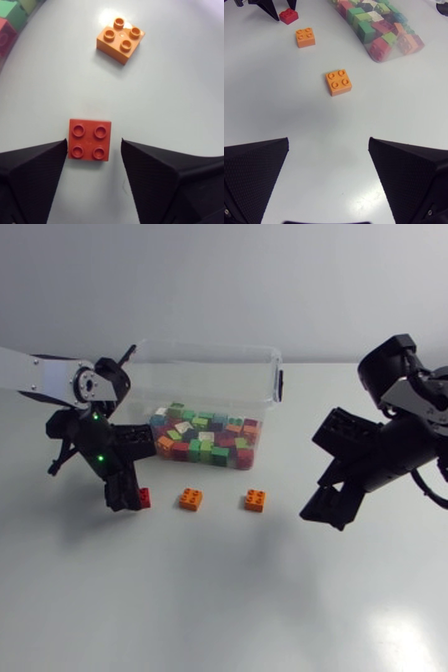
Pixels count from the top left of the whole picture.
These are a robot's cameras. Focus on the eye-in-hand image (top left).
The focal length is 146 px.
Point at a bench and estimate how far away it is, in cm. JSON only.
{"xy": [184, 77], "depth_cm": 12.9}
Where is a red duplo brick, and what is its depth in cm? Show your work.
Pixel: (89, 139)
Opposite edges: (67, 138), (109, 141)
Size in pixels = √((109 − 67)² + (141 − 138)²) = 42 px
Actual size ≈ 3.2 cm
Depth = focal length × actual size ÷ size in pixels = 146 × 3.2 ÷ 42 = 11.1 cm
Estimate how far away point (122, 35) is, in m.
0.112
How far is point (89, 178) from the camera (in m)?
0.124
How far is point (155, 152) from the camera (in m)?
0.069
